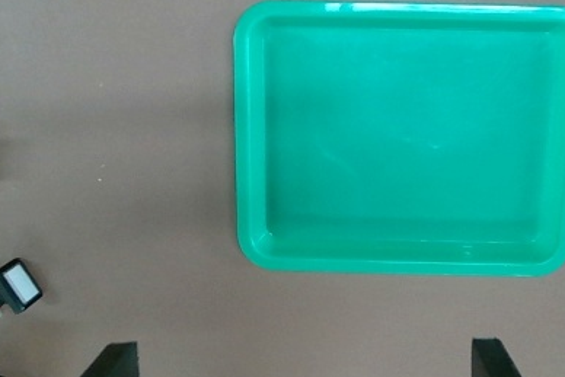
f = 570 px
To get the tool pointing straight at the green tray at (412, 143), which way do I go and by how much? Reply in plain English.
To aim the arm at the green tray at (412, 143), jog it 8 cm right and 1 cm up.
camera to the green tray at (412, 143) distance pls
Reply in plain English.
From the lens, the green tray at (412, 143) is about 56 cm away.
